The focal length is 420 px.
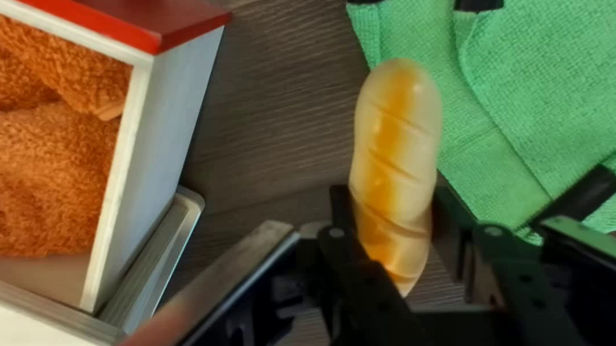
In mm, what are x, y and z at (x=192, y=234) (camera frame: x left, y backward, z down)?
(76, -283, 41)

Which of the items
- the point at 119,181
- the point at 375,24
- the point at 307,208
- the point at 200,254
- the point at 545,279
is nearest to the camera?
the point at 545,279

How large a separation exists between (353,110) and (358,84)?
15mm

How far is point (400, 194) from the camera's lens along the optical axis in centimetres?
14.7

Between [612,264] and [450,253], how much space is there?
0.046m

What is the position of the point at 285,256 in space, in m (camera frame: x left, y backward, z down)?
(0.006, -0.115, 0.023)

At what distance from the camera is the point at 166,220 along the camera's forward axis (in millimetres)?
245

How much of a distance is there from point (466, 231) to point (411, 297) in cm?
17.1

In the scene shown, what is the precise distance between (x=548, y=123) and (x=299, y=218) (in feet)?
0.490

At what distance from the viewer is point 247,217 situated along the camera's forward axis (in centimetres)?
27.0

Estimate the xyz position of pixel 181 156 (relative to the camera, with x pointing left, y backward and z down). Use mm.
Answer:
(68, -231, -9)

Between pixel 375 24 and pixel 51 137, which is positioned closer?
pixel 51 137

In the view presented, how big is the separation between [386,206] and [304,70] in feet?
0.323

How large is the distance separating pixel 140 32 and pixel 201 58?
6.2cm

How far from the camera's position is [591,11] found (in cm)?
18.3

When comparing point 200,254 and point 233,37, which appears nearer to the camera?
point 233,37

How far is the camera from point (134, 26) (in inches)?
5.10

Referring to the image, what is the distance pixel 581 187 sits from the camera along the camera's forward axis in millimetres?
224

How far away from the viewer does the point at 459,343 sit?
0.085 metres

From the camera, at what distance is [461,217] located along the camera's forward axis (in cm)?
13.7

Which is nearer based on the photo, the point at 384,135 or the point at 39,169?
the point at 384,135

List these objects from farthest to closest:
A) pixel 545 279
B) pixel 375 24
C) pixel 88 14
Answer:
pixel 375 24 > pixel 88 14 > pixel 545 279

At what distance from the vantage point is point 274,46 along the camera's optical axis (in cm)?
21.2
